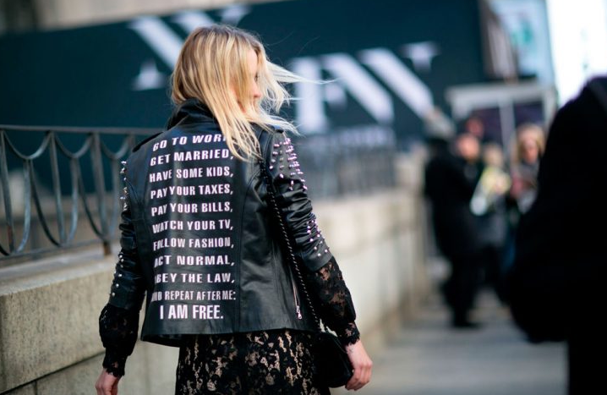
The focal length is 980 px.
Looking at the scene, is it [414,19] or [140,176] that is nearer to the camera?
[140,176]

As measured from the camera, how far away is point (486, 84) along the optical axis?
21.9m

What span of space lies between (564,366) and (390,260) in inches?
118

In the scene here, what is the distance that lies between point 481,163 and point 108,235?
302 inches

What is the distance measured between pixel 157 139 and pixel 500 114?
51.2 ft

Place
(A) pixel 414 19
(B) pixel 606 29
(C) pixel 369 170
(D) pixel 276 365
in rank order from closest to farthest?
(D) pixel 276 365
(C) pixel 369 170
(B) pixel 606 29
(A) pixel 414 19

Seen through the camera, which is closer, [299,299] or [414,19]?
[299,299]

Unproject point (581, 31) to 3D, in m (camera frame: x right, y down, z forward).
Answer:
(4.10, -2.45, 14.45)

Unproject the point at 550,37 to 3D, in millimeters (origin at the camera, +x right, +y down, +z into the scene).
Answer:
(4784, -3091, 18931)

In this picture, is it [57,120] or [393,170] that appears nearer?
[393,170]

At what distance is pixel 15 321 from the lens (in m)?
3.30

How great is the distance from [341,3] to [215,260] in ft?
69.1

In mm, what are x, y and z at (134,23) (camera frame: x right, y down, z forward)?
(-4345, -4487, 25219)

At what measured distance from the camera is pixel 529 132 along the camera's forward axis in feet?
32.3

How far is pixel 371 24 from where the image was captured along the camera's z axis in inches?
907

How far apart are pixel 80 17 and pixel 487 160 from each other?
16668 millimetres

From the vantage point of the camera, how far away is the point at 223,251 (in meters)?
2.80

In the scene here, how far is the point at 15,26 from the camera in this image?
2730cm

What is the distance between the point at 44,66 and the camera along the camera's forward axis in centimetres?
2611

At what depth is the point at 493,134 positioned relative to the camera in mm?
17527

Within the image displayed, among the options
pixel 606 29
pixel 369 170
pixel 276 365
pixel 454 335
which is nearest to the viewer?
pixel 276 365

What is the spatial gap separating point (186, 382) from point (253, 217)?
0.51m

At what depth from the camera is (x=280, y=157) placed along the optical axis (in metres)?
2.84
